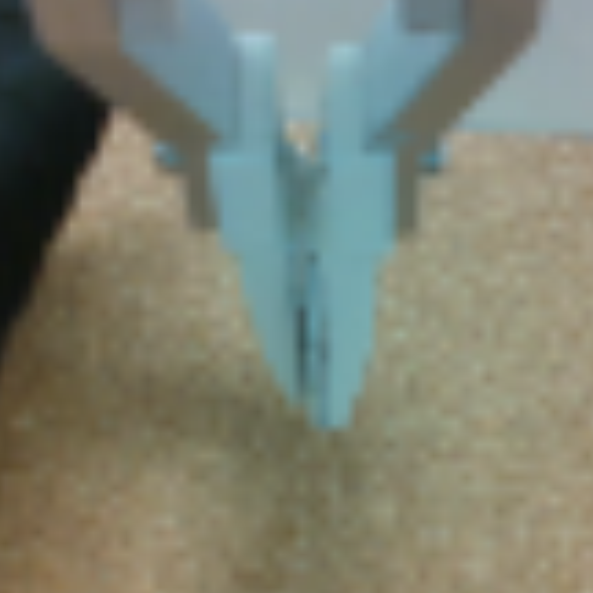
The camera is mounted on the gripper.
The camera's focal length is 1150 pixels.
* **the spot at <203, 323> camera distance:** 366 millimeters
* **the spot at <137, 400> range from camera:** 344 millimeters
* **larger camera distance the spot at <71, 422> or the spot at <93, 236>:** the spot at <93, 236>
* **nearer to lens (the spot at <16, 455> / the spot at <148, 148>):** the spot at <16, 455>
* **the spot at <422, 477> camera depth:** 318 millimeters
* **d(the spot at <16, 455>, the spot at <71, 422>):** 18 millimeters
